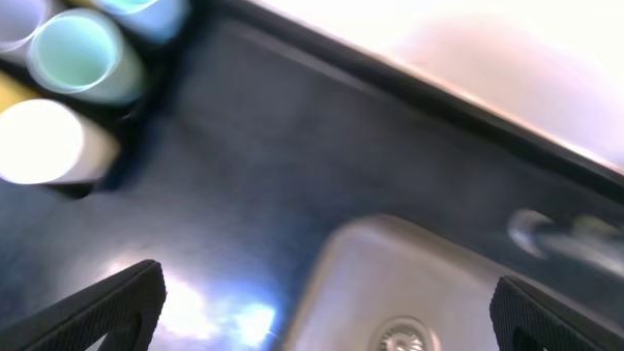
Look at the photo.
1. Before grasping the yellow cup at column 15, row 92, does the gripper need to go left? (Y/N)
Y.
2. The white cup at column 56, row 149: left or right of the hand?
Left.
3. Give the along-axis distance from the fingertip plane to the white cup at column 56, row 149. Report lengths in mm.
About 197mm.
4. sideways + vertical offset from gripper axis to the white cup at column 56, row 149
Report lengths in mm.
Left 245mm, down 51mm.
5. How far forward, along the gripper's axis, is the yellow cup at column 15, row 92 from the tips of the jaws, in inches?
About 9.5in.
